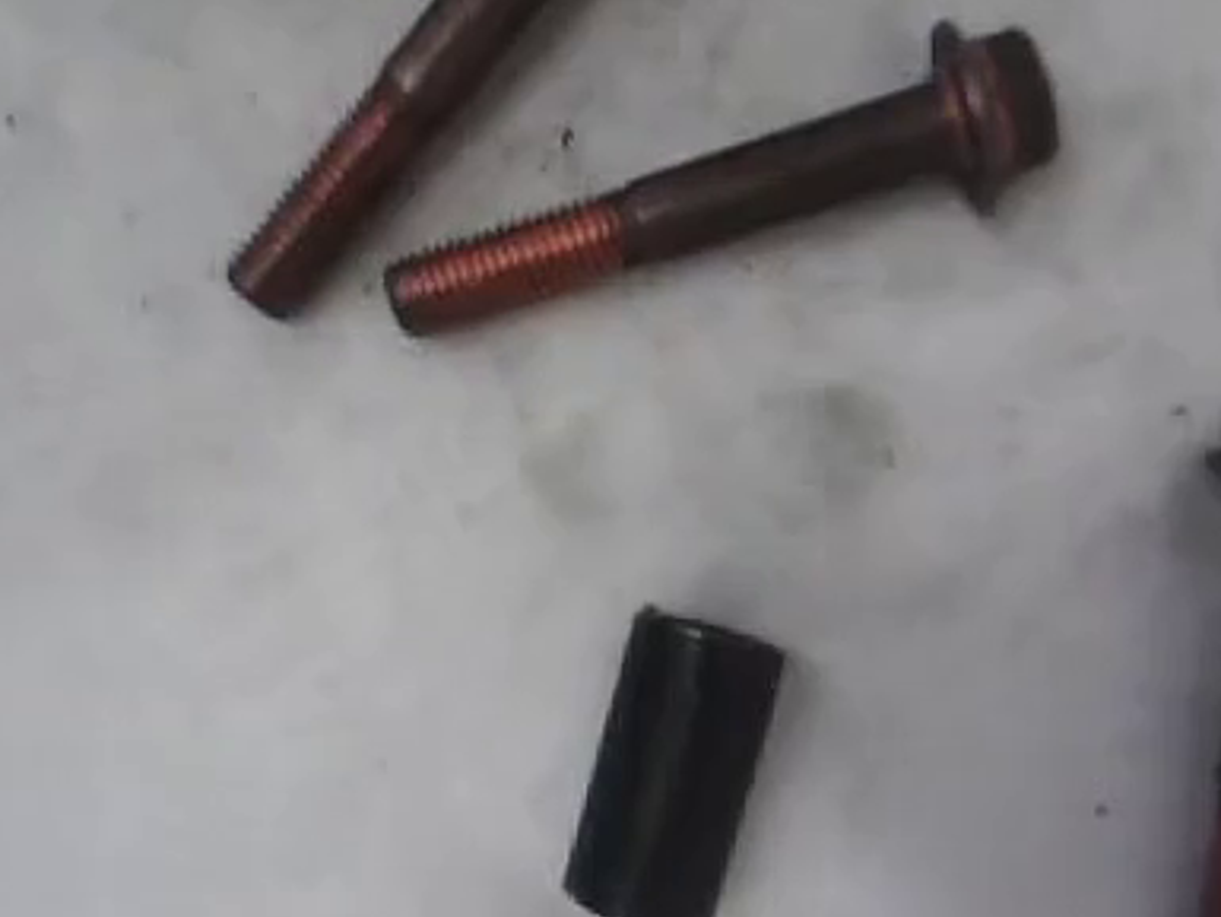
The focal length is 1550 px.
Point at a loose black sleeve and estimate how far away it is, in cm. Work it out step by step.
Pixel: (670, 769)
Edges: (598, 756), (749, 795)
Span in the image = √((749 − 598)² + (795 − 756)²) = 156 px
True span ≈ 1.8 cm
Depth = focal length × true span ÷ span in the image = 1550 × 1.8 ÷ 156 = 17.9 cm
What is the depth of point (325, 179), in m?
0.17
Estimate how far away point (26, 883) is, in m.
0.19
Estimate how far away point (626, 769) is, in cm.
17.3
